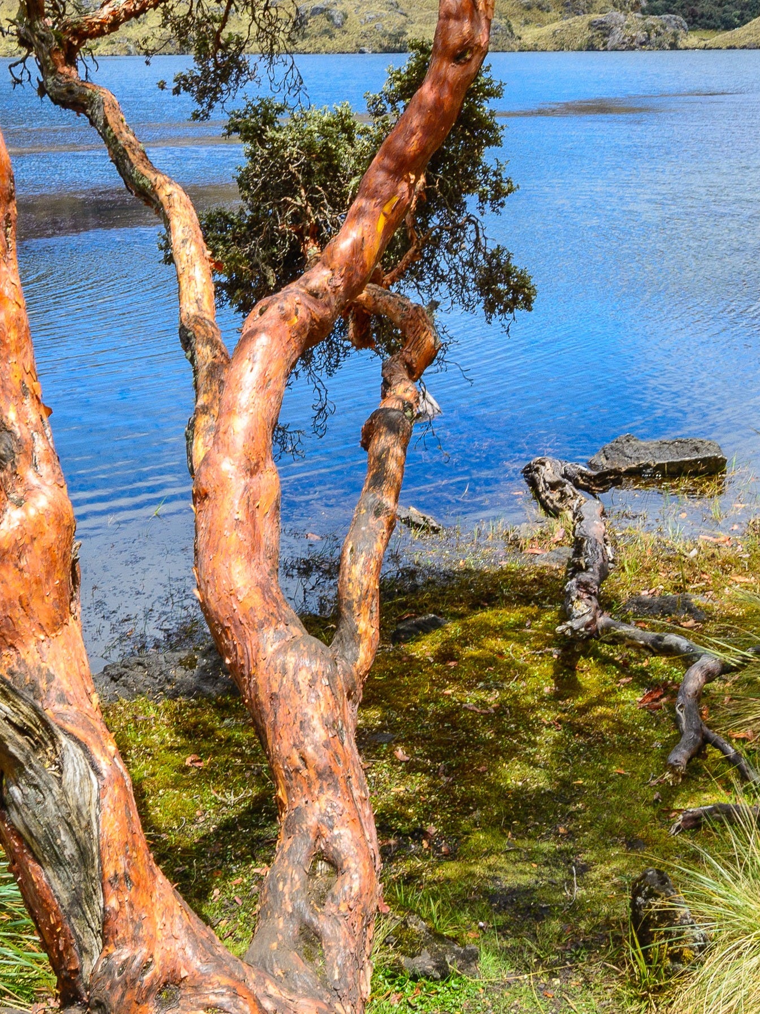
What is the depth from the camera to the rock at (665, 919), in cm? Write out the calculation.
Opposite edges: (635, 881), (692, 966)
Physical size parallel to the image plane ~ 33.0 cm
Size in the image = sqrt((692 - 635)**2 + (966 - 881)**2) = 102 px
Focal length ~ 1340 px
Distance from the camera = focal length * physical size / size in the image = 1340 * 33.0 / 102 = 433.5 cm
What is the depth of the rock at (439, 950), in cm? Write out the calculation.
Opposite edges: (389, 917), (480, 964)
Physical size parallel to the image plane ~ 35.5 cm
Size in the image = sqrt((480 - 389)**2 + (964 - 917)**2) = 102 px
Distance from the camera = focal length * physical size / size in the image = 1340 * 35.5 / 102 = 466.4 cm
